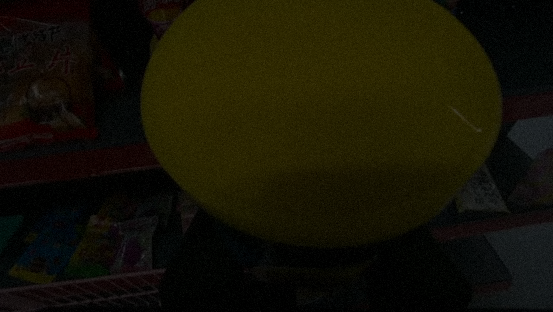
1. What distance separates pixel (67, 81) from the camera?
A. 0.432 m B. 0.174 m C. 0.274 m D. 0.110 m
A
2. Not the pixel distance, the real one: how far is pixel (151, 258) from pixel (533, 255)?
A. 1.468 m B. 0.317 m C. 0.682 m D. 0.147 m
A
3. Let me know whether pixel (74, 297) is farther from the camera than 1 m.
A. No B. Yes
A
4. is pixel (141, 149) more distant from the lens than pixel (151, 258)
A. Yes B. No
B
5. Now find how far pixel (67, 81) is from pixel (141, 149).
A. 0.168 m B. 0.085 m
A
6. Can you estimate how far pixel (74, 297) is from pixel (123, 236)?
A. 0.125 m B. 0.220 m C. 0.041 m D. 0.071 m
B
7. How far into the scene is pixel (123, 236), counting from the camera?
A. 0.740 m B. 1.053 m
A
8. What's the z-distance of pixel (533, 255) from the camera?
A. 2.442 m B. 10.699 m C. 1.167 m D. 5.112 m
C
